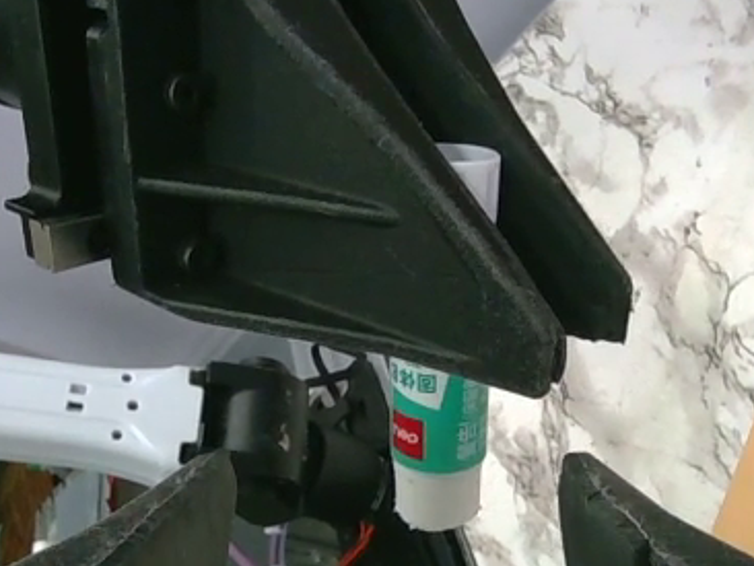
- side-to-side offset of the glue stick from fingertips
Measure in inches.
- 0.3 inches right
- gripper pushed 0.81 inches where it points... still short of the glue stick? (yes/no)
- no
